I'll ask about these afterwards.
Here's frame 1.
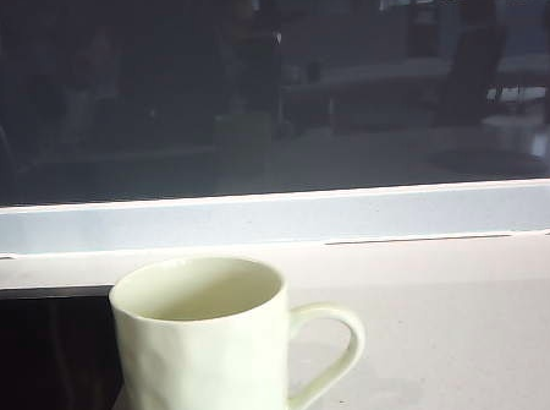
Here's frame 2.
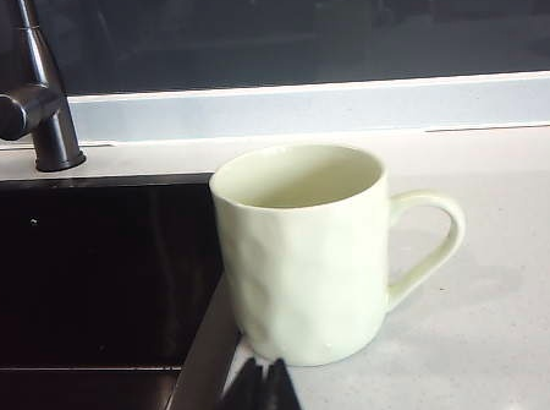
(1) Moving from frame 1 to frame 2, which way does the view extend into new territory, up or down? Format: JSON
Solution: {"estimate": "down"}
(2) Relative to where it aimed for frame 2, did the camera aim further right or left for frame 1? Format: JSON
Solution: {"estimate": "right"}
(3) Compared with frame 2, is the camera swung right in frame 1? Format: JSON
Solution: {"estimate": "yes"}
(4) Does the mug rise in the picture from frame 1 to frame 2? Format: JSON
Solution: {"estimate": "yes"}
